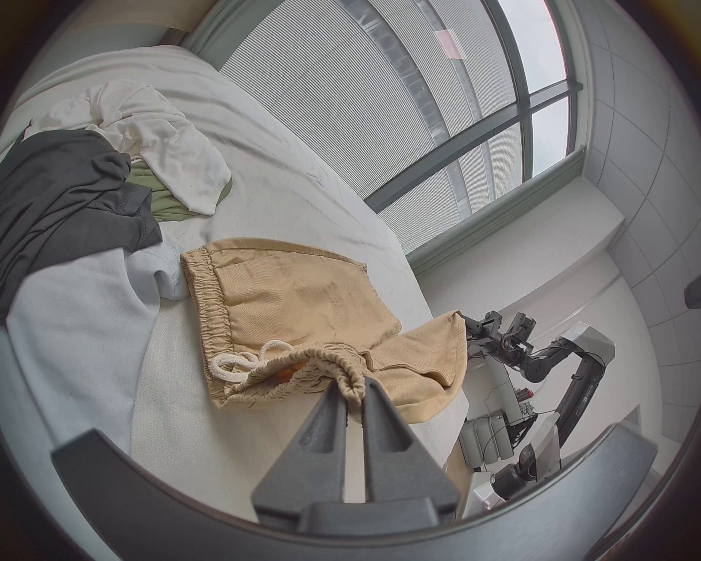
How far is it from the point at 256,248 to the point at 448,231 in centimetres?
189.7

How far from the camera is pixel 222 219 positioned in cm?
24.1

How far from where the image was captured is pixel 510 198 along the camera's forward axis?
139.3cm

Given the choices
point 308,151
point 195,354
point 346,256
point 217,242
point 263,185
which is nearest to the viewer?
point 195,354

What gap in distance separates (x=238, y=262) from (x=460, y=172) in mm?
1695

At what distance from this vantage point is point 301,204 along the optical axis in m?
0.456

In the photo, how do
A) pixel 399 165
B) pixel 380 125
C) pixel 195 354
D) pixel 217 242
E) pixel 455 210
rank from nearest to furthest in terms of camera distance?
pixel 195 354 < pixel 217 242 < pixel 380 125 < pixel 399 165 < pixel 455 210

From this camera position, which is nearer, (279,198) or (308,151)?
(279,198)

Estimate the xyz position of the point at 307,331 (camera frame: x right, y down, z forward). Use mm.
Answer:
(-59, 70, 257)

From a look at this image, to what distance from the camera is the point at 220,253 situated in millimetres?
199

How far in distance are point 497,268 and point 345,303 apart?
78.87 inches

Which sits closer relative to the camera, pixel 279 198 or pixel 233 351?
pixel 233 351

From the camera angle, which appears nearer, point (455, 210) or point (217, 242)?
point (217, 242)

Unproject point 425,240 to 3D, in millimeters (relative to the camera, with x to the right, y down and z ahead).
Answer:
(776, -414, 1829)

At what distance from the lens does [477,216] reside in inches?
61.50

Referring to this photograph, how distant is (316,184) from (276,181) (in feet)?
0.803

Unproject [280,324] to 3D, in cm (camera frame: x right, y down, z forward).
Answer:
(-8.1, 5.2, 21.4)

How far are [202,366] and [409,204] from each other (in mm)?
1625

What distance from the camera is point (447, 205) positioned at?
4.990 feet

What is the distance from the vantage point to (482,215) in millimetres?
1539

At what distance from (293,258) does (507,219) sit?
2297 millimetres

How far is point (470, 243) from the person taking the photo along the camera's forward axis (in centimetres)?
180.9

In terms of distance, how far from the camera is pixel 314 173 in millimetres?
697
